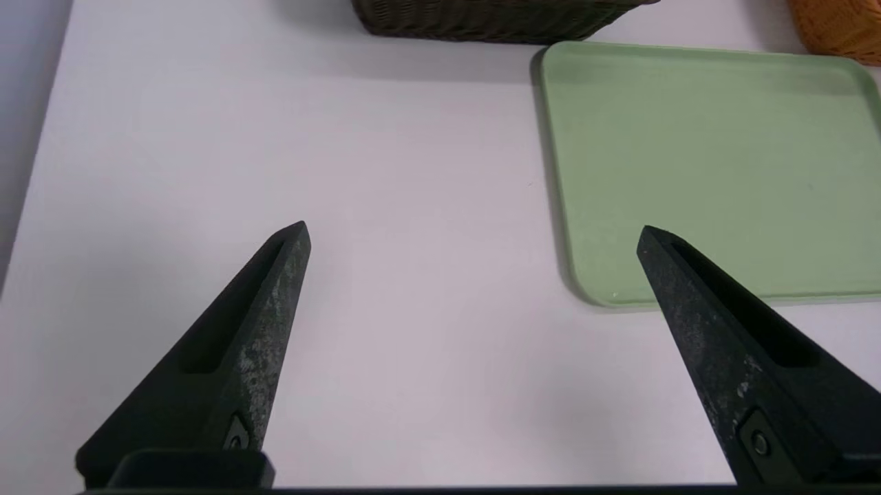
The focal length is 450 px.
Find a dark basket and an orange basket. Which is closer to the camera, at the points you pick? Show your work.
Dark basket: pixel (500, 21), depth ≈ 40.3 cm
Orange basket: pixel (836, 23), depth ≈ 45.7 cm
Depths: 40.3 < 45.7
Answer: dark basket
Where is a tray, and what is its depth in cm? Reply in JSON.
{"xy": [717, 143], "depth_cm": 43.4}
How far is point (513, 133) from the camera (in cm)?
41.1
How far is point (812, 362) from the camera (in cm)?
7.7
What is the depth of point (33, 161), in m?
0.356
